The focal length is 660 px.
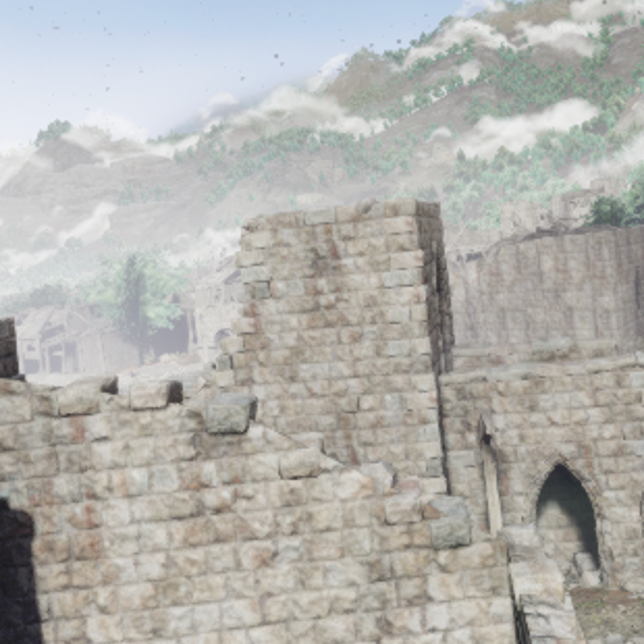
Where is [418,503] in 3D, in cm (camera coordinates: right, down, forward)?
(174, 303, 1173)

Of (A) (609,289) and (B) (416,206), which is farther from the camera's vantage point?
(A) (609,289)

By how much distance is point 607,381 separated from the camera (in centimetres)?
1590

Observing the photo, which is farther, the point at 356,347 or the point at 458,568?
the point at 356,347

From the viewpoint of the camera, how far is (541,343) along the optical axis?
19.4 meters

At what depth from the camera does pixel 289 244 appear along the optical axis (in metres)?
16.5

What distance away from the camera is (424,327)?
624 inches

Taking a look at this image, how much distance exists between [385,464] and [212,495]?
294cm

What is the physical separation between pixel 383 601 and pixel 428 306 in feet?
22.8

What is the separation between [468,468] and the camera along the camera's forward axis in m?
17.2

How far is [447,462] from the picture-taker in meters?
17.3

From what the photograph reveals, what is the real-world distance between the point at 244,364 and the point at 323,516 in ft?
19.8

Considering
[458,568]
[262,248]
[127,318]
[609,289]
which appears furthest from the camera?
[127,318]

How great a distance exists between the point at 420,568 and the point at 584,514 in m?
10.0

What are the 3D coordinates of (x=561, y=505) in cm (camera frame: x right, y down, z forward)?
(726, 542, 1988)

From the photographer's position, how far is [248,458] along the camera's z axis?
12.0 meters

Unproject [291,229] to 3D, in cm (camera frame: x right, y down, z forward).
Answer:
(-64, -231, 1641)

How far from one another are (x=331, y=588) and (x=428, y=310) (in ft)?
22.6

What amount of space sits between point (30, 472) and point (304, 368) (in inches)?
248

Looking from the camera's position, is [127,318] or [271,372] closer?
[271,372]

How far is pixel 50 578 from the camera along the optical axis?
1270 centimetres

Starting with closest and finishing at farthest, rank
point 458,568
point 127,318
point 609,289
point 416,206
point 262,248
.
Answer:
1. point 458,568
2. point 416,206
3. point 262,248
4. point 609,289
5. point 127,318

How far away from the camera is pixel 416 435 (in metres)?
16.3
